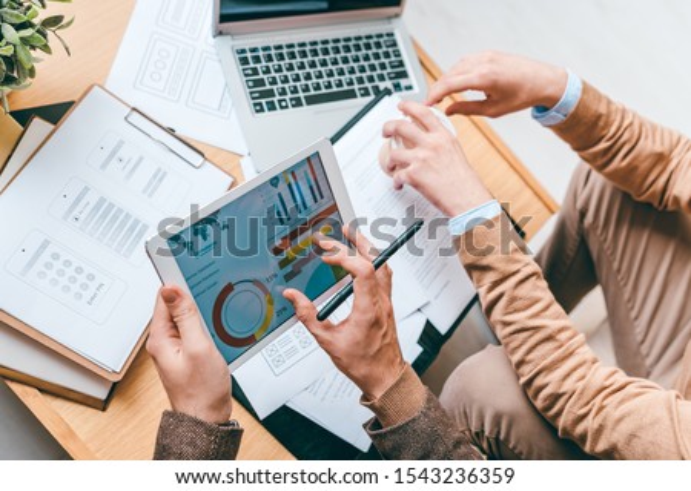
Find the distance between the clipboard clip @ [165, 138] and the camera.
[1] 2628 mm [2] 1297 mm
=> 2
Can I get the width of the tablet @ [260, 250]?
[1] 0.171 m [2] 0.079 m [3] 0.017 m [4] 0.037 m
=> 1
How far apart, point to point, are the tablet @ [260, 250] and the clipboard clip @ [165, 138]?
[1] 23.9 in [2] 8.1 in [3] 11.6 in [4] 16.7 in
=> 2
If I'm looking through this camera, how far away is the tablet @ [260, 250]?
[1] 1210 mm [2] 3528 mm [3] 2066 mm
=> 1
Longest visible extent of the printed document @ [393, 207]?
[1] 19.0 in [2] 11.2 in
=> 2
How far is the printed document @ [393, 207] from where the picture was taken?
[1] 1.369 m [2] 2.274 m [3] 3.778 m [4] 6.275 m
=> 1
